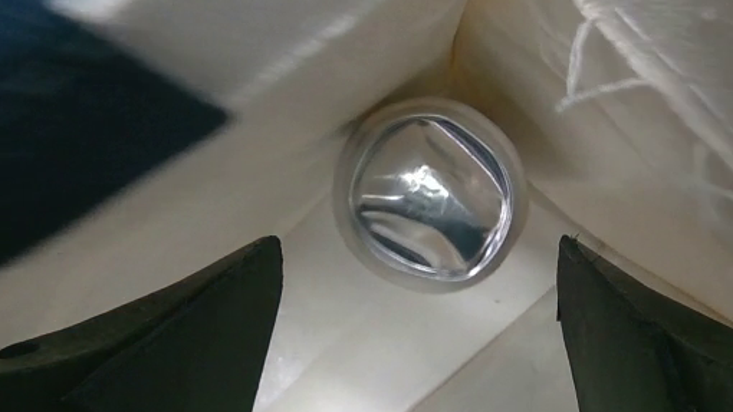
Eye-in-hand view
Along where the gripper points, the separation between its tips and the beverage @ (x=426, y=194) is 1.5cm.
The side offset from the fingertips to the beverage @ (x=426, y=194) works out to 0.2cm to the right.
